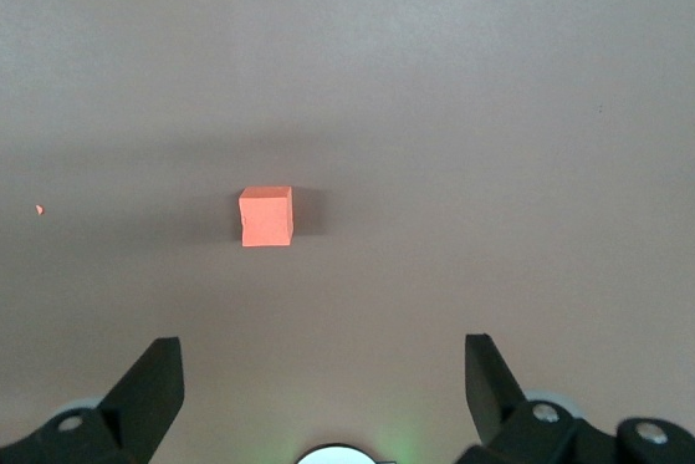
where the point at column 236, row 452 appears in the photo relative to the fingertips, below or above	below
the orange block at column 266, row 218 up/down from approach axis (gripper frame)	down by 5.2 cm
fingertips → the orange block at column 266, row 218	43.8 cm
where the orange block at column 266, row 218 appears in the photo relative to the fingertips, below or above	above
